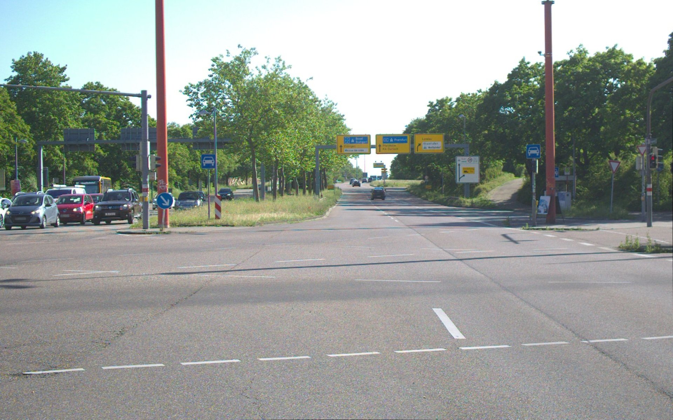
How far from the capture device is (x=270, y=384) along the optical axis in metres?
9.75

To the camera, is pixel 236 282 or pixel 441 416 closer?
pixel 441 416

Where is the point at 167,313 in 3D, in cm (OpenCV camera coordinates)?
(-209, 134, 1503)

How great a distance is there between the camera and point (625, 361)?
11162mm

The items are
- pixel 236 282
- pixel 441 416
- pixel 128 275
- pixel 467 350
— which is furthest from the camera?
pixel 128 275

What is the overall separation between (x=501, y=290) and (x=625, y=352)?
687cm

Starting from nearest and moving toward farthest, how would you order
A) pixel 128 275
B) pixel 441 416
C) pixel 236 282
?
pixel 441 416 → pixel 236 282 → pixel 128 275

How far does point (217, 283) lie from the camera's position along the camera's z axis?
64.5 feet

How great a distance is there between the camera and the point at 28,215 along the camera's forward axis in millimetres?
50307

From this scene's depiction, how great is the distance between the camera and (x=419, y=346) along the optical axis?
39.3 ft

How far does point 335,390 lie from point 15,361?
3380 millimetres

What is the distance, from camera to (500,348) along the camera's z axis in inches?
470

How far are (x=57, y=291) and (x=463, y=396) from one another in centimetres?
1044

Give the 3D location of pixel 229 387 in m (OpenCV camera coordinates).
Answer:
(-0.85, 1.45, 9.66)

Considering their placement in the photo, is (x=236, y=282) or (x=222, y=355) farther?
(x=236, y=282)

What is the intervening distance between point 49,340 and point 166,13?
3670cm

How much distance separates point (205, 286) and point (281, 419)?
10.8 metres

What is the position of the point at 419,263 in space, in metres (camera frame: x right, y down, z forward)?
(1.77, 1.20, 24.98)

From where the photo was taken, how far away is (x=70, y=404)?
8.89 metres

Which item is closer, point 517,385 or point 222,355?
point 517,385

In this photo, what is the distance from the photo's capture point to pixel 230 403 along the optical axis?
886 cm

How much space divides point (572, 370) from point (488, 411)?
91.6 inches

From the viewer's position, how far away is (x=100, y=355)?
37.5ft
